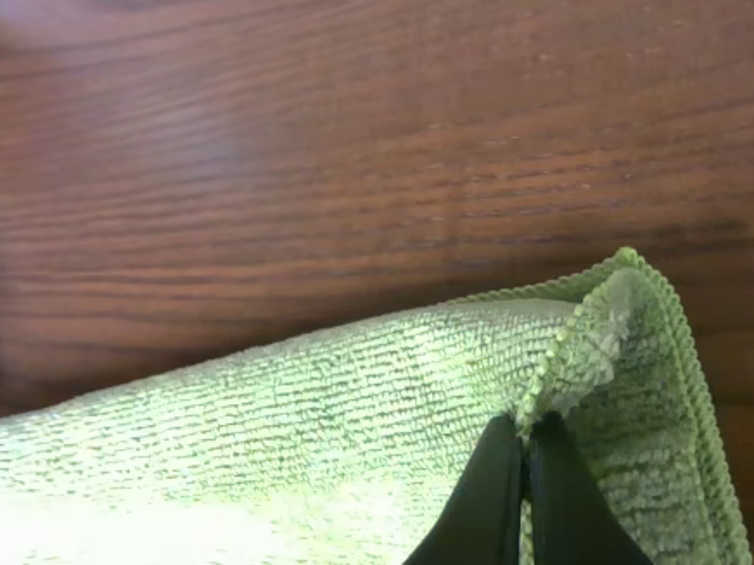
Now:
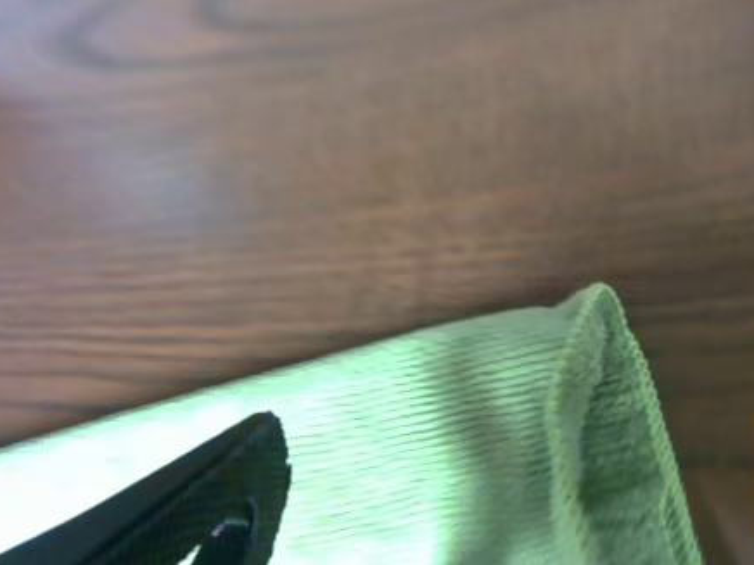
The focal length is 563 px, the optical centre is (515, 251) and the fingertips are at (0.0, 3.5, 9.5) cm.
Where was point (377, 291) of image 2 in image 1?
[406, 224]
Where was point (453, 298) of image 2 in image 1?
[486, 229]
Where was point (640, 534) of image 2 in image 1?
[669, 476]
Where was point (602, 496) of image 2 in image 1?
[623, 439]
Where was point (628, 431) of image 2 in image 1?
[653, 374]
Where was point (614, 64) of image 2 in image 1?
out of view
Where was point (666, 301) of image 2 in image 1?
[720, 226]
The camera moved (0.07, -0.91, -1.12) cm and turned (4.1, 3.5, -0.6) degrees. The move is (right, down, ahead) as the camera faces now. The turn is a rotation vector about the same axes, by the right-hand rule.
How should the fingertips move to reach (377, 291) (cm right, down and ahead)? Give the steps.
Same point in image 1: (406, 224)
Lens distortion: small
Without the rotation = (406, 224) rotated by (-4.1, -3.5, 0.6) degrees = (370, 263)
Parallax in y = 263 - 291 = -28 px
Pixels from centre = 263 - 251 = 12 px
Depth = (focal length * move down - pixels from centre * move ahead) / parallax = (563 * (-0.91) - 12 * (-1.12)) / (-28) = (-512.33 - (-13.44)) / (-28) = -498.89 / (-28) = 17.8 cm
Right of the camera = (x - centre x) * depth / focal length = (377 - 515) * 17.8 / 563 = -4.4 cm
Down from the camera = (y - centre y) * depth / focal length = (291 - 251) * 17.8 / 563 = 1.3 cm
Offset = (right, down, depth) - fingertips = (-4.4, 1.3, 17.8) - (0.0, 3.5, 9.5) = (-4.4, -2.2, 8.3) cm
Is that point where the fingertips would close? no
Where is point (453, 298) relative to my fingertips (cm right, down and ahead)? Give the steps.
Same point in image 1: (486, 229)
Lens distortion: small
Without the rotation = (486, 229) rotated by (-4.1, -3.5, 0.6) degrees = (451, 269)
Parallax in y = 269 - 298 = -29 px
Pixels from centre = 269 - 251 = 18 px
Depth = (focal length * move down - pixels from centre * move ahead) / parallax = (563 * (-0.91) - 18 * (-1.12)) / (-29) = (-512.33 - (-20.16)) / (-29) = -492.17 / (-29) = 17.0 cm
Right of the camera = (x - centre x) * depth / focal length = (453 - 515) * 17.0 / 563 = -1.9 cm
Down from the camera = (y - centre y) * depth / focal length = (298 - 251) * 17.0 / 563 = 1.4 cm
Offset = (right, down, depth) - fingertips = (-1.9, 1.4, 17.0) - (0.0, 3.5, 9.5) = (-1.9, -2.1, 7.5) cm
Is that point where the fingertips would close? no
